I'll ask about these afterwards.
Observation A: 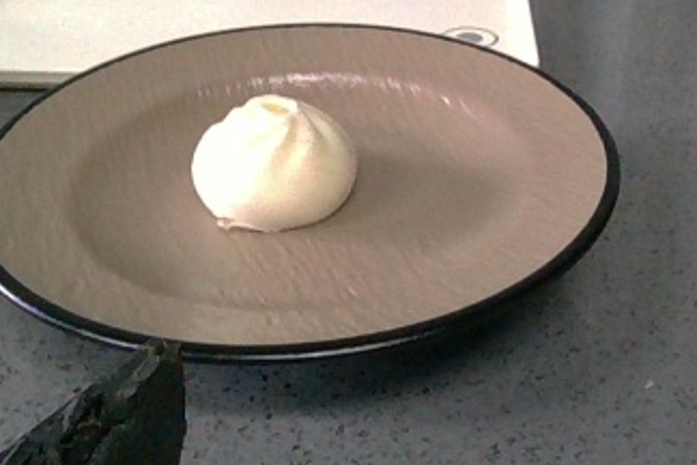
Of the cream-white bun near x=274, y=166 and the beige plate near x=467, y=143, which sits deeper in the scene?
The beige plate.
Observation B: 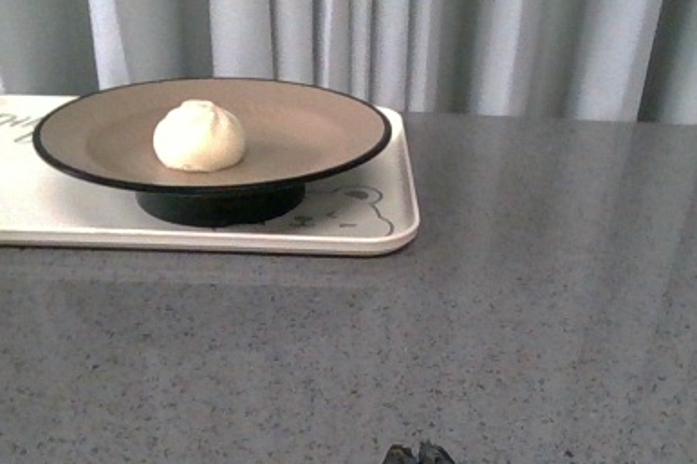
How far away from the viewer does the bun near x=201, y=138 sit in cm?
Approximately 44.7 centimetres.
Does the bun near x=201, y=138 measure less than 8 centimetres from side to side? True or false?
True.
